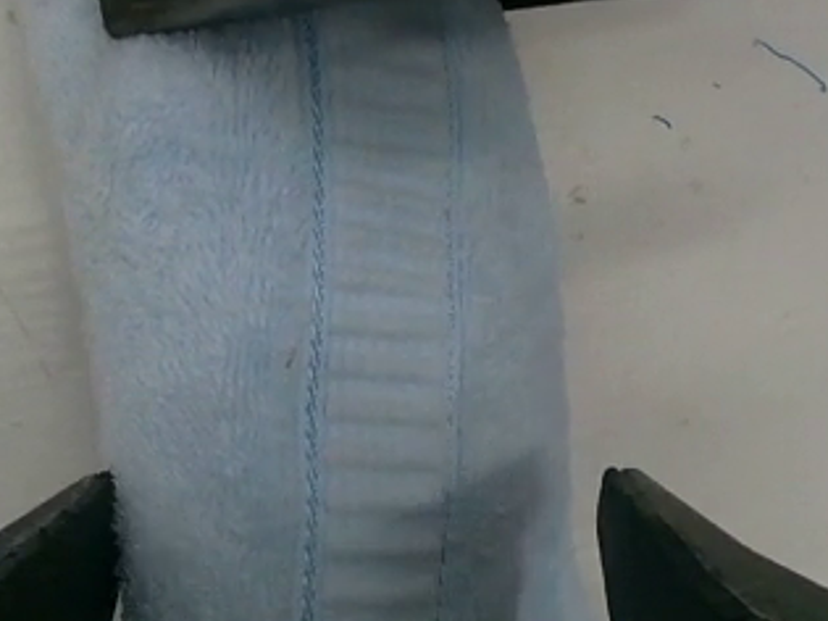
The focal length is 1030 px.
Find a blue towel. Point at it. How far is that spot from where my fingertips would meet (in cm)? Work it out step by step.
Where the fingertips would meet: pixel (365, 491), depth ≈ 14.8 cm
Blue towel: pixel (308, 206), depth ≈ 13.7 cm
Ahead = object depth - fingertip depth = 13.7 - 14.8 = -1.1 cm
Right of the fingertips ≈ -0.7 cm
Down from the fingertips ≈ -4.0 cm
Distance = √(ahead² + right² + down²) = √((-1.1)² + (-0.7)² + (-4.0)²) = 4.2 cm
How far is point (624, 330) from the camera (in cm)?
23.5
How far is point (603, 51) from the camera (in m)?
0.243
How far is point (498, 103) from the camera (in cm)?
15.5
